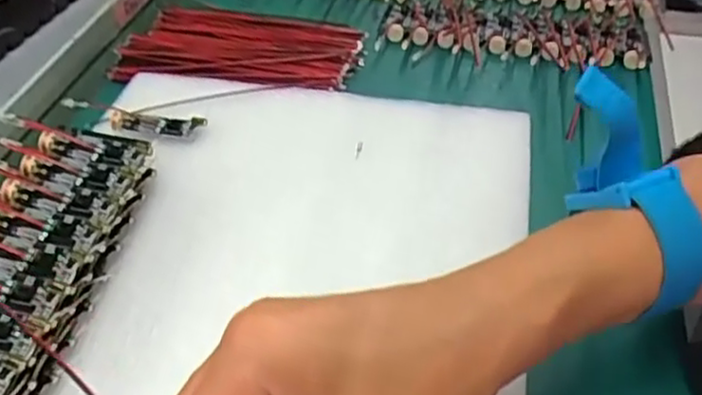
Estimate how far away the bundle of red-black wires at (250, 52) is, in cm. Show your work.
Edge pixels: (125, 43), (362, 51)
Real span ≈ 14.3 cm
Span in the image = √((362 - 125)² + (51 - 43)²) = 237 px
Focal length ≈ 700 px
Depth = focal length × real span / span in the image = 700 × 14.3 / 237 = 42.2 cm
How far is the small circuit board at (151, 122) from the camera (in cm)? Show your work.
Edge pixels: (108, 115), (206, 124)
Real span ≈ 4.9 cm
Span in the image = √((206 - 108)² + (124 - 115)²) = 98 px
Depth = focal length × real span / span in the image = 700 × 4.9 / 98 = 35.0 cm
